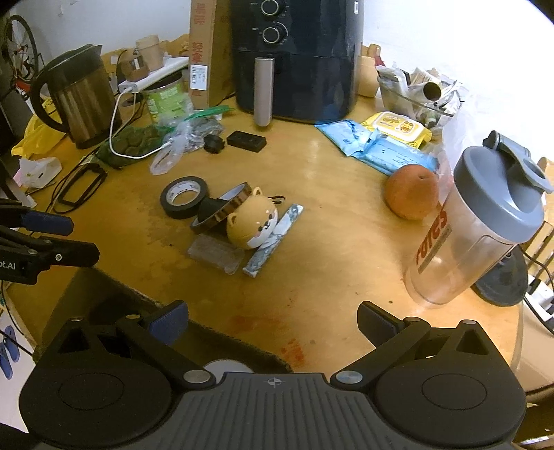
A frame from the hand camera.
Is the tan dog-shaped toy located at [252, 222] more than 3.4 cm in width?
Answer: yes
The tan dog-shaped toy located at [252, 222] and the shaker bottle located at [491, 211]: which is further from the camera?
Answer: Probably the tan dog-shaped toy.
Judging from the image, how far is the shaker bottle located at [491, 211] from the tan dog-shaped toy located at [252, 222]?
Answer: About 23.2 cm, straight-line.
